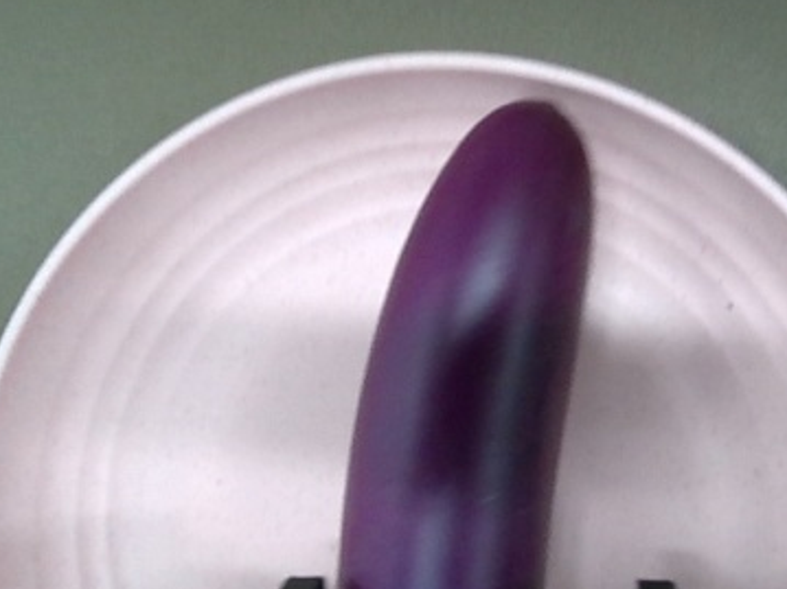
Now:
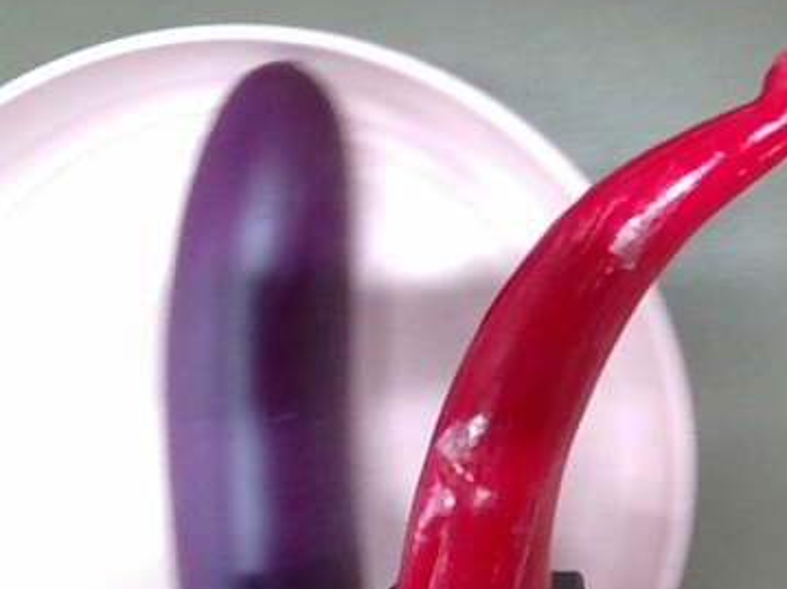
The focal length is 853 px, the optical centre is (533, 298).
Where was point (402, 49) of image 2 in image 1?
[656, 102]
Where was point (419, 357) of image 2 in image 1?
[626, 445]
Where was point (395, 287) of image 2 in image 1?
[611, 363]
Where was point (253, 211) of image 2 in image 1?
[485, 260]
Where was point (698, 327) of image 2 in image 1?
out of view
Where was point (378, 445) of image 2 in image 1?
[564, 536]
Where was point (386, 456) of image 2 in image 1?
[572, 550]
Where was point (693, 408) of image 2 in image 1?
out of view
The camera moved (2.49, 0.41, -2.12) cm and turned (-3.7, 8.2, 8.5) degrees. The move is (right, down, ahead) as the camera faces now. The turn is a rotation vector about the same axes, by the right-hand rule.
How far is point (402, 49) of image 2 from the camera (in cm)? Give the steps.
Same point in image 1: (656, 102)
Lens distortion: small
Corrected for the turn = (656, 102) rotated by (3.7, -8.2, -8.5) degrees = (500, 38)
Shift in x = 500 - 402 = 98 px
Pixels from centre = 500 - 533 = -33 px
Depth = (focal length × move right - pixels from centre × move ahead) / shift = (853 × 2.49 - (-33) × (-2.12)) / 98 = (2123.97 - 69.96) / 98 = 2054.01 / 98 = 21.0 cm
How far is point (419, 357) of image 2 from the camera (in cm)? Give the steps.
Same point in image 1: (626, 445)
Lens distortion: small
Corrected for the turn = (626, 445) rotated by (3.7, -8.2, -8.5) degrees = (520, 382)
Shift in x = 520 - 419 = 101 px
Pixels from centre = 520 - 533 = -13 px
Depth = (focal length × move right - pixels from centre × move ahead) / shift = (853 × 2.49 - (-13) × (-2.12)) / 101 = (2123.97 - 27.56) / 101 = 2096.41 / 101 = 20.8 cm
